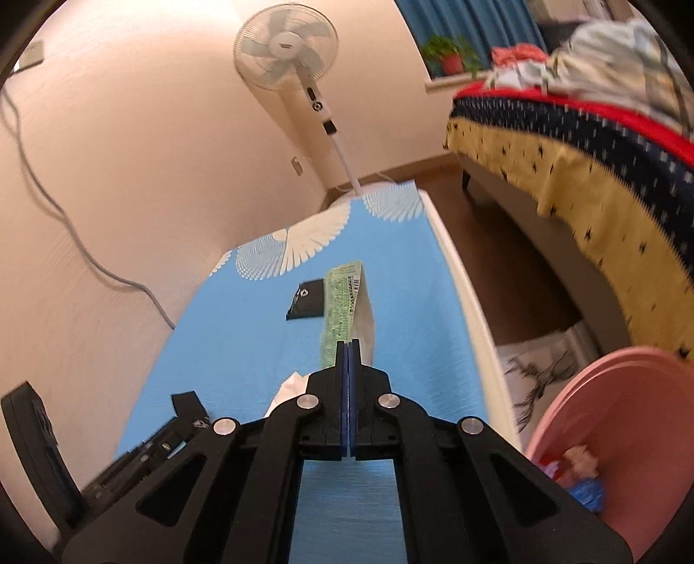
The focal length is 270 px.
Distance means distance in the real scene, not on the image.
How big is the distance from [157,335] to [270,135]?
36.91 inches

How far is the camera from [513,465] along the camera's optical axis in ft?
0.152

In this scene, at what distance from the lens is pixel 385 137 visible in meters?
1.285

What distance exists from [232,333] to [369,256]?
217 mm

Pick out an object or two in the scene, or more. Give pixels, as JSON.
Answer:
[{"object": "starred cover", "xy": [607, 165]}, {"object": "green printed wrapper", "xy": [342, 299]}, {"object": "pink bin", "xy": [615, 438]}]

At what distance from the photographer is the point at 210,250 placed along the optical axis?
1.828 ft

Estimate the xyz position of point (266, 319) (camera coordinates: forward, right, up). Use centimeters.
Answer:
(34.0, -10.6, -4.6)

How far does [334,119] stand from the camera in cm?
122.3

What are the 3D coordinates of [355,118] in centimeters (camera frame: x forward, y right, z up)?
(121.7, 4.7, 88.3)

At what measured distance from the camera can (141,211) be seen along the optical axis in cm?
38.0

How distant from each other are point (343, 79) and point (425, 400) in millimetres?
1449

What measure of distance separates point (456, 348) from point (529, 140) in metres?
0.444

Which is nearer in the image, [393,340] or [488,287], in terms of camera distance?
[393,340]

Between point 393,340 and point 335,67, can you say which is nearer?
point 393,340

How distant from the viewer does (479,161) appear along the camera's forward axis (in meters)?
0.687

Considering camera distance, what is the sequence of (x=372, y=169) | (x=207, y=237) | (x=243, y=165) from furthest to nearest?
(x=372, y=169) > (x=243, y=165) > (x=207, y=237)

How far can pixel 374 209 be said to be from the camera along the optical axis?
0.442 m

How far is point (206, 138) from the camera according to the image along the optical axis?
0.590 meters
